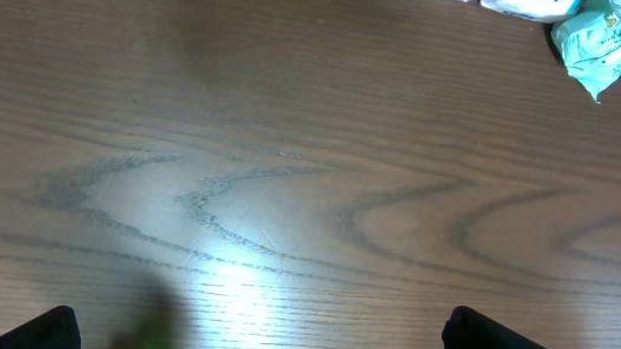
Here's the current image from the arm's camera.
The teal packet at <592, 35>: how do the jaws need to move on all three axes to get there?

21.9 centimeters to the right, 5.8 centimeters up, 19.7 centimeters forward.

